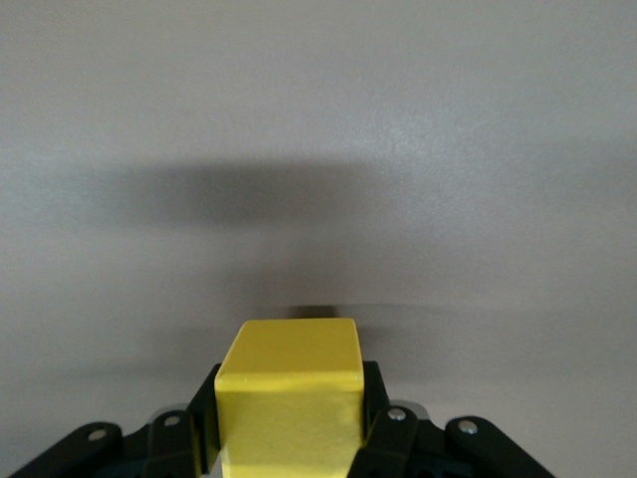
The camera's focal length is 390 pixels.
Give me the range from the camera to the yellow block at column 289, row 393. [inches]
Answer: Roughly 4.8 in
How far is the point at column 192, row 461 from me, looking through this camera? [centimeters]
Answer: Roughly 8.9 cm
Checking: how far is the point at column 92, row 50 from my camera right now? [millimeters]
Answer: Roughly 173 mm
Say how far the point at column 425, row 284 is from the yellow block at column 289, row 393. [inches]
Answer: Roughly 3.5 in
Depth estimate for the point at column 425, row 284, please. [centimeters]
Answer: Roughly 18.4 cm
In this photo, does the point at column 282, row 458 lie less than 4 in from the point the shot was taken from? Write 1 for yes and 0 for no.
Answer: 0
